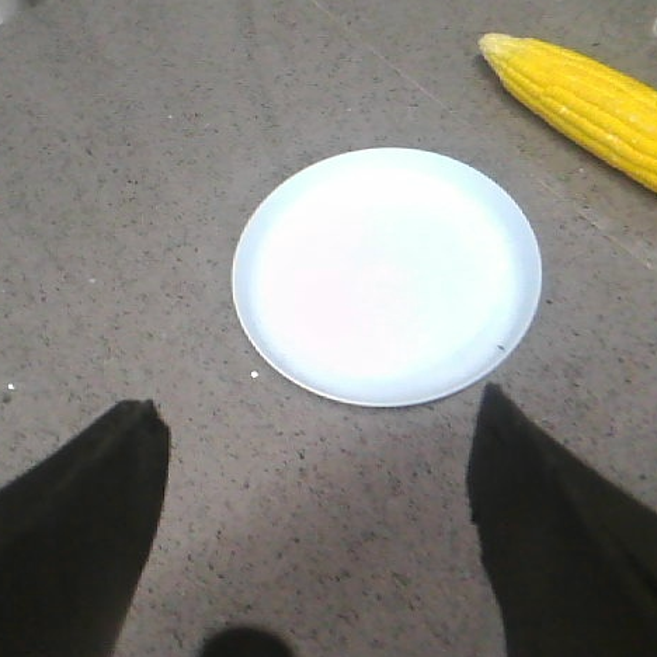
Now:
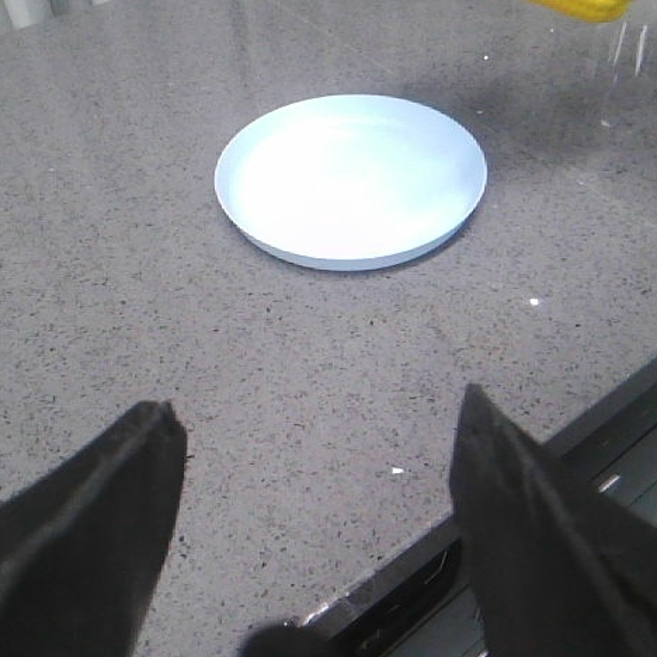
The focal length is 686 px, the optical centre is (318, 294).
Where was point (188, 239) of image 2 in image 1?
[208, 355]
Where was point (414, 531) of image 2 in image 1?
out of view
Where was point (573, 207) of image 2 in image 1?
[639, 302]
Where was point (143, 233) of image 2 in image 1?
[158, 347]
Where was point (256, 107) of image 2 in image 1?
[269, 151]
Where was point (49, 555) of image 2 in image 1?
on the gripper
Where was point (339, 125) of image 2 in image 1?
[366, 183]
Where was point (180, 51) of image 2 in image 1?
[176, 63]
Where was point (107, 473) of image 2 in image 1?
on the gripper
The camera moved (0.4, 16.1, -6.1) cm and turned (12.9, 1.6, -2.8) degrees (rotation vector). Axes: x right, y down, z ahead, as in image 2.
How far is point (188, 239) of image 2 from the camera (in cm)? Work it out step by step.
Same point in image 1: (208, 355)
Lens distortion: small
Without the rotation = (208, 355) rotated by (-12.9, -1.6, 2.8) degrees = (176, 511)
Disparity in y = 511 - 239 = 272 px
Pixels from centre = 511 - 294 = 217 px
Depth = (focal length · move down - pixels from centre · move ahead) / disparity = (686 · 16.1 - 217 · (-6.1)) / 272 = (11044.6 - (-1323.7)) / 272 = 12368.3 / 272 = 45.5 cm
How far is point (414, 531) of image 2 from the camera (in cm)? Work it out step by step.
Same point in image 1: out of view, so can't triangulate
Estimated depth ≈ 31.0 cm
